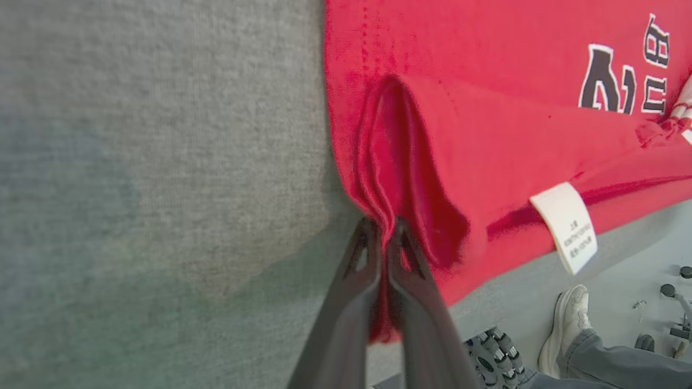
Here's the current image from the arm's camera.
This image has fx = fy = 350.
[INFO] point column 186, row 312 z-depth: 0.097 m.
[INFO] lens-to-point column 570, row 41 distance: 0.165 m.
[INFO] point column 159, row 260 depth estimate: 0.090 m.
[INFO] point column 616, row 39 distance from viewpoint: 0.190 m.
